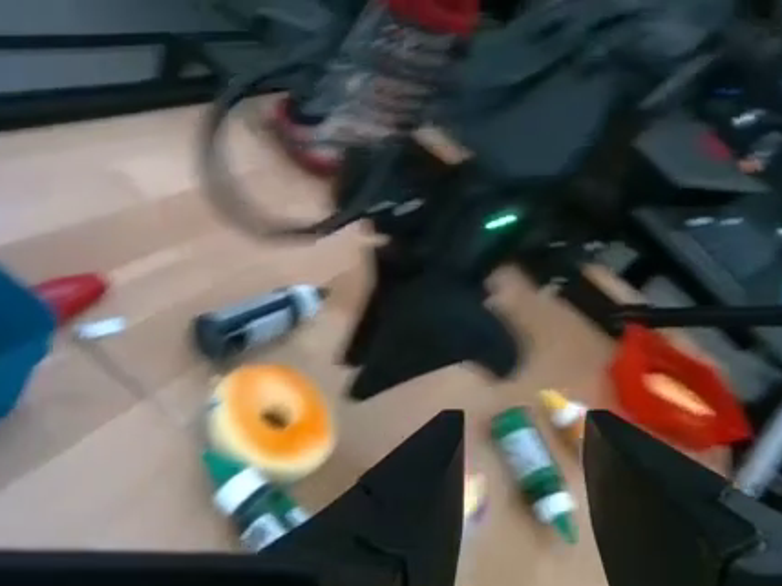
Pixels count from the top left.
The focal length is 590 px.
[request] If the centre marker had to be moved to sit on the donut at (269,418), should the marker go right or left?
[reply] left
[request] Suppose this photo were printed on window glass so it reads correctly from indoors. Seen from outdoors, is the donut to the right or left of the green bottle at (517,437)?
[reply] right
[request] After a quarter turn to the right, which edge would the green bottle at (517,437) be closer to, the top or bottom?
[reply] bottom
